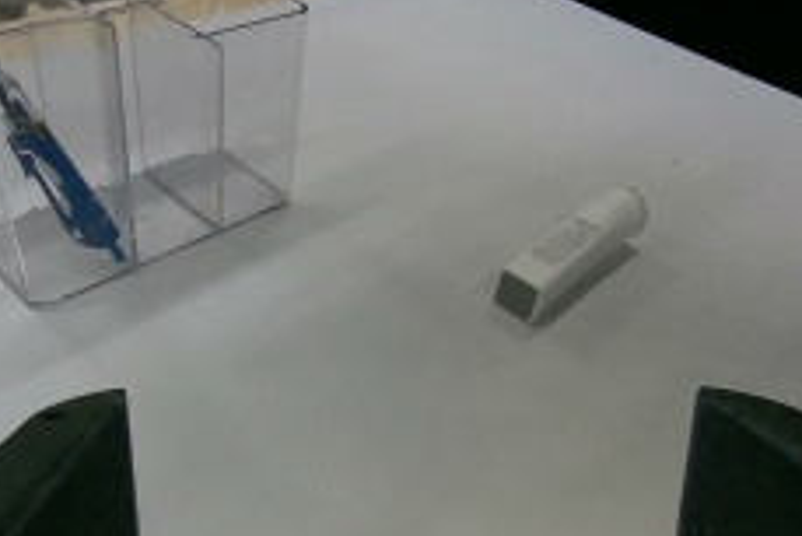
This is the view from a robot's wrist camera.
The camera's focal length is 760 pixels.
Q1. Set the gripper width for the white stick: how wide is it?
A1. 2.5cm

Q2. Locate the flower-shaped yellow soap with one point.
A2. I can't find the flower-shaped yellow soap in this picture.

Q3. What depth does the camera see the pen holder at (208, 117) at?
A3. 27.9cm

Q4. Find the blue pen and give the pixel.
A4. (43, 155)

